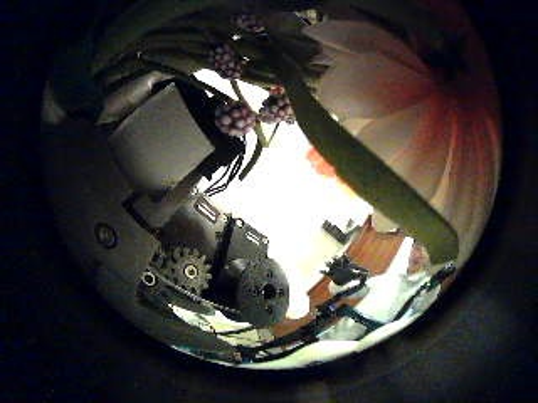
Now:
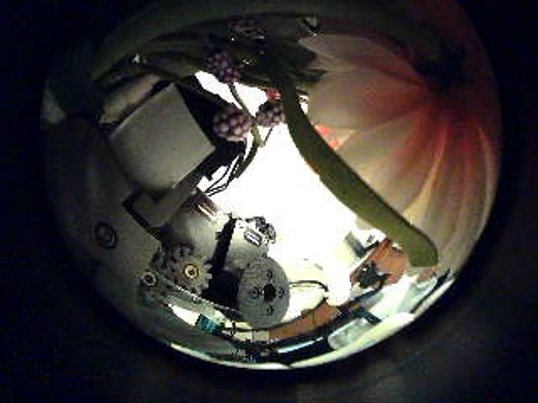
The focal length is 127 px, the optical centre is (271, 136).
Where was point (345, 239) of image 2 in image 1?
[322, 227]
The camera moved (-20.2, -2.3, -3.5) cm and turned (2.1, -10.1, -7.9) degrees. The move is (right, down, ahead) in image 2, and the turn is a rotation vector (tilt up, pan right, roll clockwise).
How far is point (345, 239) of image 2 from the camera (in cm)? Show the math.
Same point in image 1: (322, 227)
Lens distortion: too large to triangulate
Depth by eye ≈ 98.4 cm
